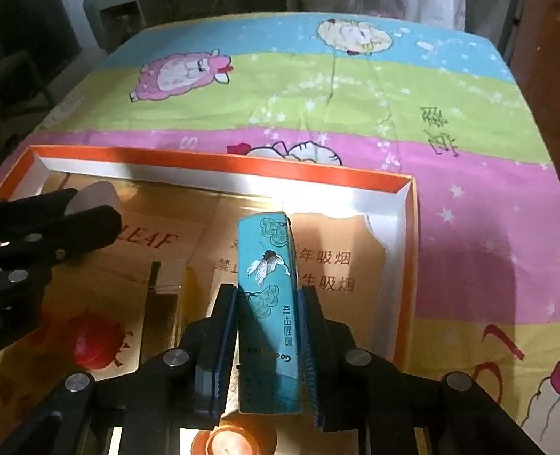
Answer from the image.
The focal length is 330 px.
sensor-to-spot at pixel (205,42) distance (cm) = 35.5
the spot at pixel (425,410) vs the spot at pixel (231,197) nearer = spot at pixel (425,410)
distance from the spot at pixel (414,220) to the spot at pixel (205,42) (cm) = 34.6
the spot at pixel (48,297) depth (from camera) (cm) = 16.7
